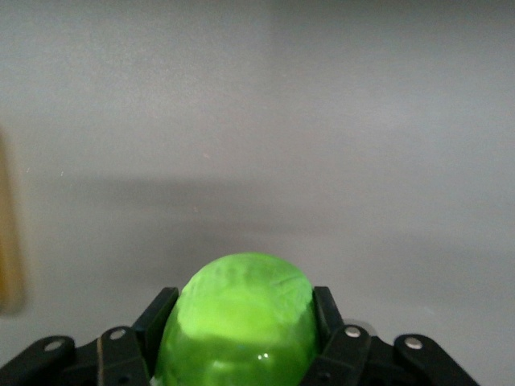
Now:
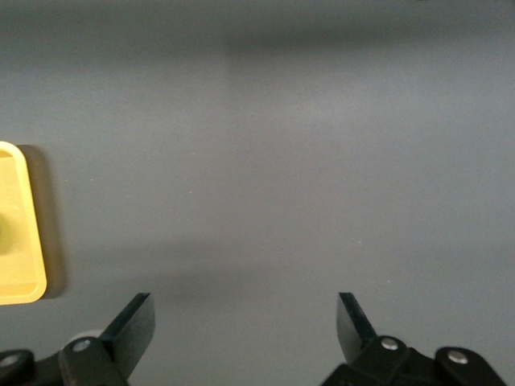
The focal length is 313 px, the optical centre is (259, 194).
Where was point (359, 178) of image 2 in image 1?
[445, 220]
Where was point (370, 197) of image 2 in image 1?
[457, 248]
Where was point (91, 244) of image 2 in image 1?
[58, 257]
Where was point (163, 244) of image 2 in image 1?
[153, 271]
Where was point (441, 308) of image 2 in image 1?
out of view
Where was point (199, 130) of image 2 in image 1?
[217, 121]
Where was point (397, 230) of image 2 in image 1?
[487, 299]
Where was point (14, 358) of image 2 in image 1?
on the gripper
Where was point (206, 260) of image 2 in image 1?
hidden
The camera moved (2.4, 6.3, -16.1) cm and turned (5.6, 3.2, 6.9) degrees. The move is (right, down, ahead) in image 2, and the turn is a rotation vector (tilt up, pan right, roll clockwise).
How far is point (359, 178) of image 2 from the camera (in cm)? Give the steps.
In image 1: (445, 220)
Lens distortion: small
Corrected for the turn = (445, 220) rotated by (-5.6, -3.2, -6.9) degrees = (427, 229)
Disparity in x = 427 - 359 = 68 px
Pixels from centre = 427 - 259 = 168 px
Depth = (focal length * move right - pixels from centre * move ahead) / disparity = (313 * 2.4 - 168 * (-16.1)) / 68 = (751.2 - (-2704.8)) / 68 = 3456 / 68 = 50.8 cm
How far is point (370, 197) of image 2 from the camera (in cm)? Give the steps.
In image 1: (457, 248)
Lens distortion: small
Corrected for the turn = (457, 248) rotated by (-5.6, -3.2, -6.9) degrees = (443, 255)
Disparity in x = 443 - 370 = 73 px
Pixels from centre = 443 - 259 = 184 px
Depth = (focal length * move right - pixels from centre * move ahead) / disparity = (313 * 2.4 - 184 * (-16.1)) / 73 = (751.2 - (-2962.4)) / 73 = 3713.6 / 73 = 50.9 cm
